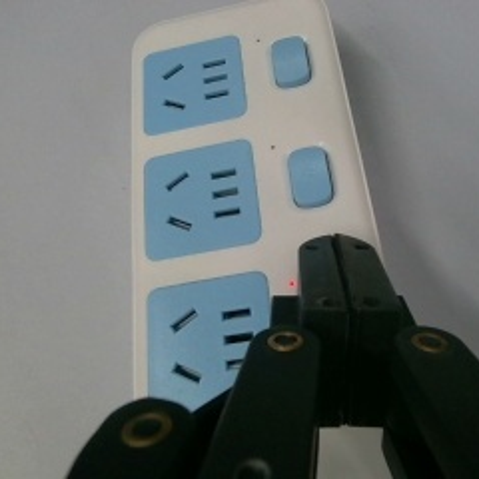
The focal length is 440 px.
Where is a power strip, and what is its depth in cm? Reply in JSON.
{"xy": [250, 178], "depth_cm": 12.6}
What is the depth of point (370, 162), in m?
0.154
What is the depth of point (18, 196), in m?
0.176
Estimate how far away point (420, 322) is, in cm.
13.4
